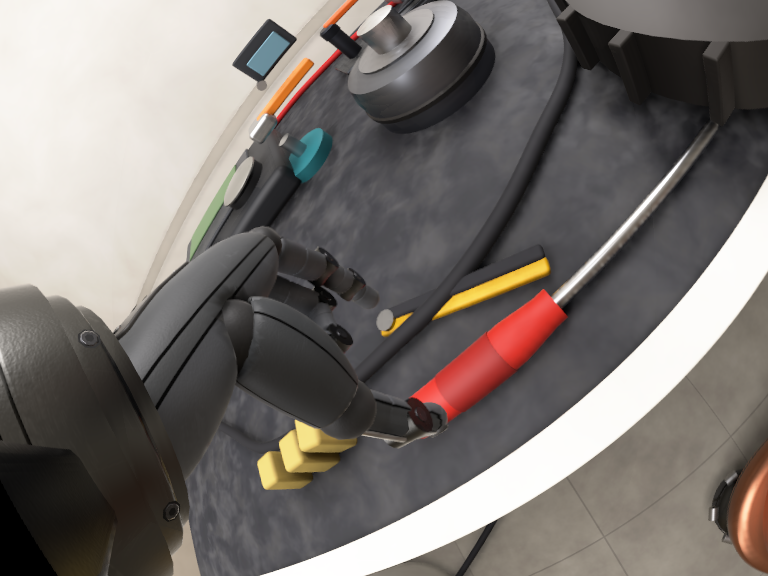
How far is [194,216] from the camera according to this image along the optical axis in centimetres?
133.2

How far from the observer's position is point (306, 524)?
0.305 metres

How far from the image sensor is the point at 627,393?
0.163 meters

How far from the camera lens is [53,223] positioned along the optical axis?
1.005m

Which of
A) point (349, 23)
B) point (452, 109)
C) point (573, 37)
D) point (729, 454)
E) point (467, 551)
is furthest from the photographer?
point (349, 23)

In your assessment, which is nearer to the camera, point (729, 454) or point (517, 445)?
point (517, 445)

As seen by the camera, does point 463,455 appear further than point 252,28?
No

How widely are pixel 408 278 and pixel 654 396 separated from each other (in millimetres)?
230

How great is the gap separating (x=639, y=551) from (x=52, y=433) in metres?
1.165

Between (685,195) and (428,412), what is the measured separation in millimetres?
228

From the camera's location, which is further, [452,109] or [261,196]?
[261,196]

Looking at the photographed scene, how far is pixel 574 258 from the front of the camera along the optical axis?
0.724 ft

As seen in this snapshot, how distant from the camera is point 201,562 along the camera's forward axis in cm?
43.4

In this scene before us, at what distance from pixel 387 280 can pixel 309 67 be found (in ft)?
1.182

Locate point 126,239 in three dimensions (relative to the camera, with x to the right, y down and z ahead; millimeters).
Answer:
(-1151, -217, 1239)

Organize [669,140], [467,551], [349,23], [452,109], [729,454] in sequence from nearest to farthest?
[669,140] → [452,109] → [729,454] → [467,551] → [349,23]

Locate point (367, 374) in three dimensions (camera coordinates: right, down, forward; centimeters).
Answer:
(-1.5, 7.8, 30.5)

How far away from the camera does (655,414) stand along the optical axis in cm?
70.3

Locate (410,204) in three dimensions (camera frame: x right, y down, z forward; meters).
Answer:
(0.028, -0.088, 0.356)

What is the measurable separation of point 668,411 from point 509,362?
88.5 centimetres

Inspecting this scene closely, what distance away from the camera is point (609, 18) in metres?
0.159

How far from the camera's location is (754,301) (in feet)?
1.860

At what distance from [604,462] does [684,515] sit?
0.312m
